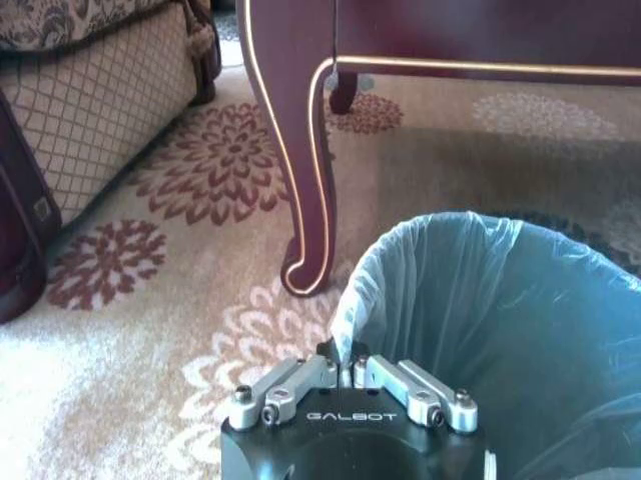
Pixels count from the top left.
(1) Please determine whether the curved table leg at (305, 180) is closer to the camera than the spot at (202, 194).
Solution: yes
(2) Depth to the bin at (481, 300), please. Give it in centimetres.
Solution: 24.8
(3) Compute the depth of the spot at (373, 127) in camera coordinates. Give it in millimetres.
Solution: 1052
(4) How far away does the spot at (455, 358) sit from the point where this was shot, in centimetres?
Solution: 25.6
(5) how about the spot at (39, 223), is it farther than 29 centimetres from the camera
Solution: yes
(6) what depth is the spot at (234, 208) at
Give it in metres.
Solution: 0.780
